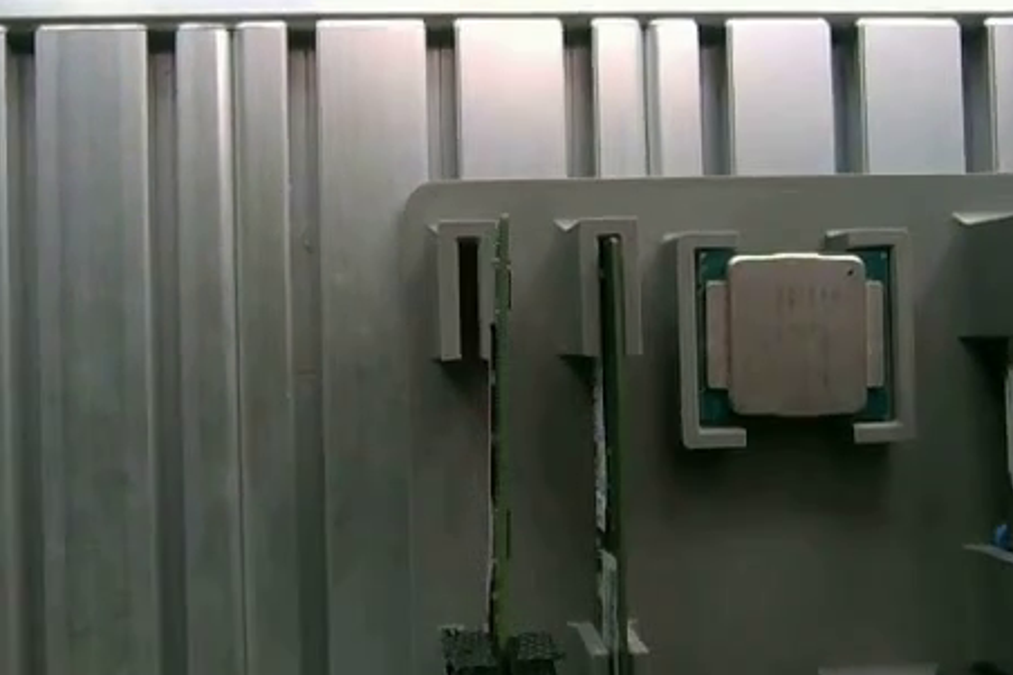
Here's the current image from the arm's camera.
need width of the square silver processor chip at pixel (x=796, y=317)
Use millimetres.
Around 38 mm across.
